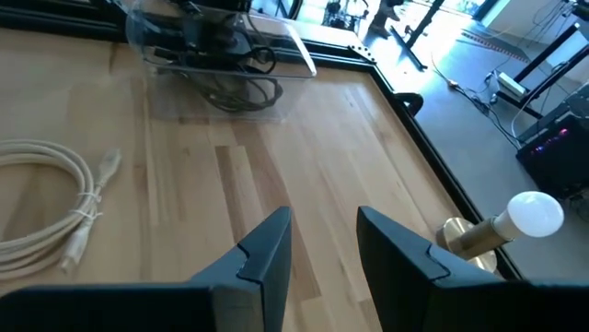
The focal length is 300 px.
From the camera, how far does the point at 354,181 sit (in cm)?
48.6

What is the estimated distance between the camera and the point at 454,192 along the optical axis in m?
0.546

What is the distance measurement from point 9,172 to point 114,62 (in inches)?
8.74

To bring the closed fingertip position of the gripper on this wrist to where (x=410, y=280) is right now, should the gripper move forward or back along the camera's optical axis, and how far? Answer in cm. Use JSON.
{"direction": "back", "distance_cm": 4.4}

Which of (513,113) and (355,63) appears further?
(513,113)

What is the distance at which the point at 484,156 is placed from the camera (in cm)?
241.9

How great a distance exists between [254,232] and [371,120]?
55.9cm

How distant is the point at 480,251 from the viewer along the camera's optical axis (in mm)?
441

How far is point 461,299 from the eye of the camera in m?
0.049

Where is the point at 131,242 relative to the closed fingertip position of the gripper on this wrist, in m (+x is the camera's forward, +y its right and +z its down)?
(0.203, -0.190, 0.062)

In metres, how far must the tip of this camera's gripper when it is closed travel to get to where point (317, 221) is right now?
0.309

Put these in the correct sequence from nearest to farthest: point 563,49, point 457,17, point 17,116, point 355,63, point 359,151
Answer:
point 17,116 → point 359,151 → point 355,63 → point 563,49 → point 457,17

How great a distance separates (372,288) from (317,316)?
0.923 ft

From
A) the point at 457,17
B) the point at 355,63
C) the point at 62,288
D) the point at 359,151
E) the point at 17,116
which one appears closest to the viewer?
the point at 62,288

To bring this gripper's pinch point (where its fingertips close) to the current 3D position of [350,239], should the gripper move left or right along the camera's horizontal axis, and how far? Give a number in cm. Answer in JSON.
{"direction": "right", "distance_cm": 5.8}

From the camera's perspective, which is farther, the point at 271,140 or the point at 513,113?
the point at 513,113

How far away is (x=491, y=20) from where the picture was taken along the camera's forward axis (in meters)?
4.624

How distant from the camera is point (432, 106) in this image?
102.79 inches

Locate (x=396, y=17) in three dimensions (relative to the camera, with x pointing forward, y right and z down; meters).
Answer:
(3.074, 0.989, -1.543)

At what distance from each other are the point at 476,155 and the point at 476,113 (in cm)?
68.5

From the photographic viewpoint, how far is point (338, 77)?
66.4cm

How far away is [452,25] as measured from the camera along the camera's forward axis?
4.240 metres

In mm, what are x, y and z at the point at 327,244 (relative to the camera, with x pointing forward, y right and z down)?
(396, 35, 105)

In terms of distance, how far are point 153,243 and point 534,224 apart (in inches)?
17.98

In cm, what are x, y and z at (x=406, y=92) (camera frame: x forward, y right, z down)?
(65.4, 23.2, -16.1)

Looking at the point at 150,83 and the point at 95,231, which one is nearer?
the point at 95,231

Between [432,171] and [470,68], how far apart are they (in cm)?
356.9
